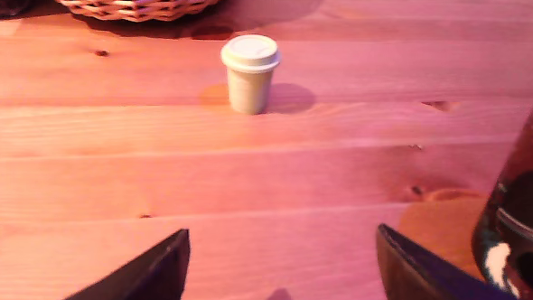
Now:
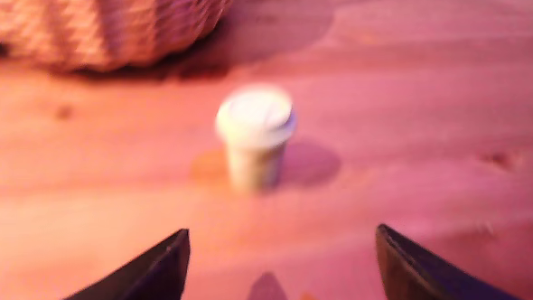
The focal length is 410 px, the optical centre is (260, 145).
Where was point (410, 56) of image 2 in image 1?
[384, 30]
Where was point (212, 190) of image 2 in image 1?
[215, 109]
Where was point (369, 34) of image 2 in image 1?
[353, 12]
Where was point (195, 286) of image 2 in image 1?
[200, 163]
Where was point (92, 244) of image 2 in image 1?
[127, 135]
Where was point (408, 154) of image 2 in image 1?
[369, 96]
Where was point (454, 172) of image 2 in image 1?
[402, 109]
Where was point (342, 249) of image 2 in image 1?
[308, 150]
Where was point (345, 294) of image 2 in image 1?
[306, 174]
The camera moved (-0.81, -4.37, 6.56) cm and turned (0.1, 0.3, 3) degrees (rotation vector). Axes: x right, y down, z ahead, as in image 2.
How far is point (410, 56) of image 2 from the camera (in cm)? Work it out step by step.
In image 1: (384, 30)
Lens distortion: small
With the camera's turn undone = (384, 30) rotated by (-0.1, -0.3, -3) degrees = (375, 25)
Disparity in x = 375 - 410 = -35 px
Pixels from centre = 375 - 260 = 115 px
Depth = (focal length * move right - pixels from centre * move ahead) / disparity = (410 * (-0.81) - 115 * 6.56) / (-35) = (-332.1 - 754.4) / (-35) = -1086.5 / (-35) = 31.0 cm
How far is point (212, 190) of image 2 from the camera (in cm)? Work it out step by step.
In image 1: (215, 109)
Lens distortion: small
With the camera's turn undone = (215, 109) rotated by (-0.1, -0.3, -3) degrees = (211, 112)
Disparity in y = 112 - 190 = -78 px
Pixels from centre = 112 - 145 = -33 px
Depth = (focal length * move down - pixels from centre * move ahead) / disparity = (410 * (-4.37) - (-33) * 6.56) / (-78) = (-1791.7 - (-216.48)) / (-78) = -1575.22 / (-78) = 20.2 cm
